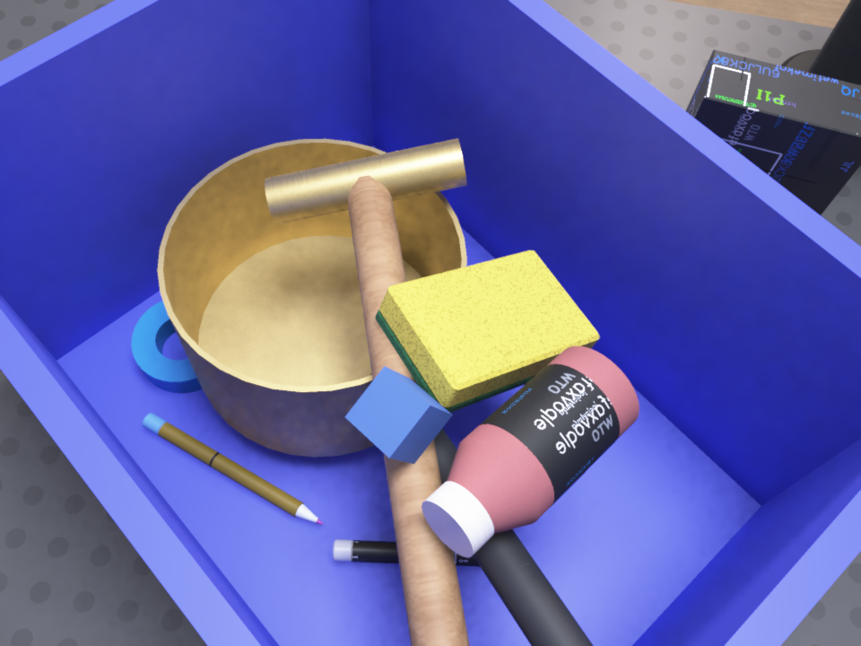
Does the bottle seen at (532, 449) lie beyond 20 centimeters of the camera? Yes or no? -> Yes
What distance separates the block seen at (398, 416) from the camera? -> 36.7 centimeters
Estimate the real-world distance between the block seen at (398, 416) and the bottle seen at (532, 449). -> 5.9 centimeters
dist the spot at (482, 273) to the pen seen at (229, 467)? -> 20.7 centimeters
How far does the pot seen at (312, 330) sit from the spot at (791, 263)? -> 29.4 centimeters
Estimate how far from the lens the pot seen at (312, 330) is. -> 55.1 centimeters
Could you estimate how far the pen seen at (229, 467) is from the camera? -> 52.1 centimeters
